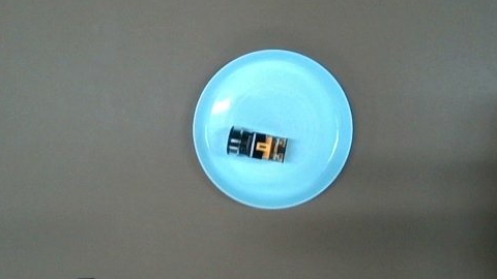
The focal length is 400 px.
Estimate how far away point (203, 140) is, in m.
0.483
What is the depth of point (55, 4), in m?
0.491
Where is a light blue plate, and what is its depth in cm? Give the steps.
Location: (270, 92)
Edges: (216, 186), (329, 73)
Apparent span = √((329 - 216)² + (186 - 73)²) = 160 px
Actual span ≈ 18.6 cm
Depth = focal length × actual span / apparent span = 400 × 18.6 / 160 = 46.5 cm
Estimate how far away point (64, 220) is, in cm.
50.7
